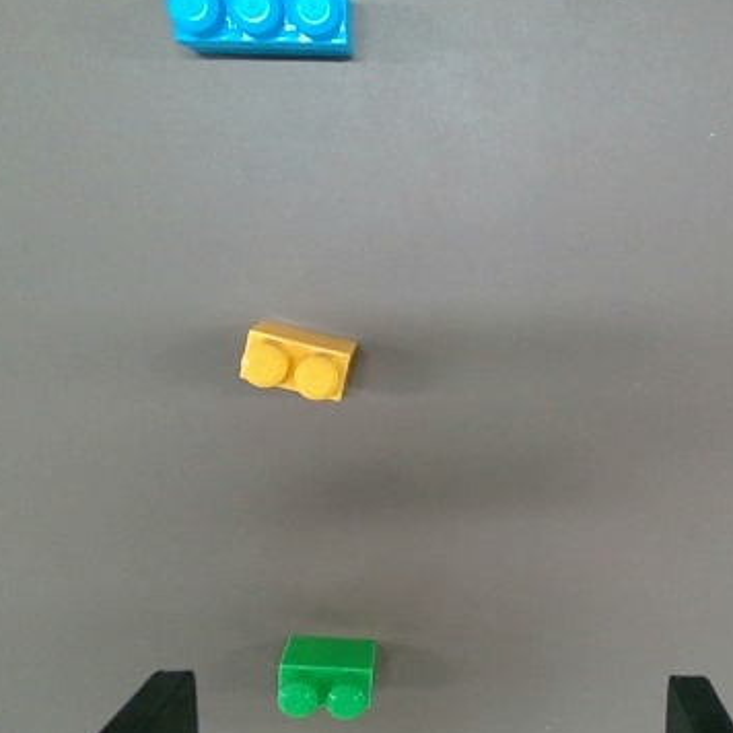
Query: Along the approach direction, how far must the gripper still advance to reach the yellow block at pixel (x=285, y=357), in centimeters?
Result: The yellow block at pixel (x=285, y=357) is 31.5 centimeters ahead.
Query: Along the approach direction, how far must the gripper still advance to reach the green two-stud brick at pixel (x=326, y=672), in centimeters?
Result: The green two-stud brick at pixel (x=326, y=672) is 36.0 centimeters ahead.
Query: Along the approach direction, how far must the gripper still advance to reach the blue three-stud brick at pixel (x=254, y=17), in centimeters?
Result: The blue three-stud brick at pixel (x=254, y=17) is 28.7 centimeters ahead.
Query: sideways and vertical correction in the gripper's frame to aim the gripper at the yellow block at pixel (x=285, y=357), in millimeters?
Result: To center the yellow block at pixel (x=285, y=357) on the tool axis, the gripper moves 109 millimeters to the left and 55 millimeters up.
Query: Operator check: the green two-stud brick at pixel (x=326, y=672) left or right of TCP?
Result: Pretty sure it's left.
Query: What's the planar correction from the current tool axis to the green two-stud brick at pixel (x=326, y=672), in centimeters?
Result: The in-plane displacement from the gripper axis to the green two-stud brick at pixel (x=326, y=672) amounts to 9.8 centimeters to the left and 15.9 centimeters down.
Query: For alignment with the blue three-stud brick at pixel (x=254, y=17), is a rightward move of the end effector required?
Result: No.
